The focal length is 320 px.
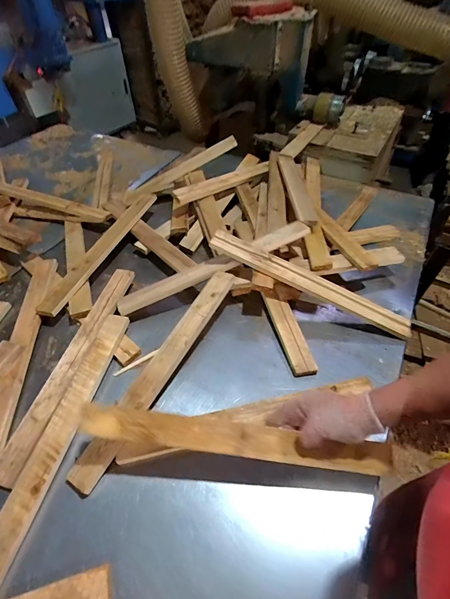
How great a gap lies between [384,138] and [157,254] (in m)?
1.107

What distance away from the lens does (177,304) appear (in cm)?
81.6

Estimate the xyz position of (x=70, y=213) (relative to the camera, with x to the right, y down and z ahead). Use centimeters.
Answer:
(-51.0, -28.4, 105.1)

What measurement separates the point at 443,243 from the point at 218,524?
6.805 feet

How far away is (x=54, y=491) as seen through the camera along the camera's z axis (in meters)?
0.532

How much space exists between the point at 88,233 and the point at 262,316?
66.7 cm

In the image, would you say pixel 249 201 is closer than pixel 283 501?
No

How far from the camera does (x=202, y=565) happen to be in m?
0.485

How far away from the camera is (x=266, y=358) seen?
2.368ft

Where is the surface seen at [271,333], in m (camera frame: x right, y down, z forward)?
(0.113, 0.083, 0.770)

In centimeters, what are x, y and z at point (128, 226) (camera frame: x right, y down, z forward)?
(-30.5, -23.1, 100.6)

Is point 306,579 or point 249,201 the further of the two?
point 249,201

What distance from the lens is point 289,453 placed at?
1.638 feet

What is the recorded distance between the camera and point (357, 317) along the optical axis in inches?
30.79

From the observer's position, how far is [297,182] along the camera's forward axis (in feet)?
3.281

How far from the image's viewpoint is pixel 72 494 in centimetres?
53.1

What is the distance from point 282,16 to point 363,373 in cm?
139.8

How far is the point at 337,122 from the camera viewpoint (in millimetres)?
1497

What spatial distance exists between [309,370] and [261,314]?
0.630ft

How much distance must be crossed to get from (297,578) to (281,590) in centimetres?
3.0

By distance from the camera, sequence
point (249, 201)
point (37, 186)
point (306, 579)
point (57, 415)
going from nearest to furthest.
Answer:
point (306, 579), point (57, 415), point (249, 201), point (37, 186)

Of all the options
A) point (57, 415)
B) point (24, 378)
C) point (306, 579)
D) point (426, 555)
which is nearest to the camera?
point (426, 555)

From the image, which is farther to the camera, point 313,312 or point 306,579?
point 313,312
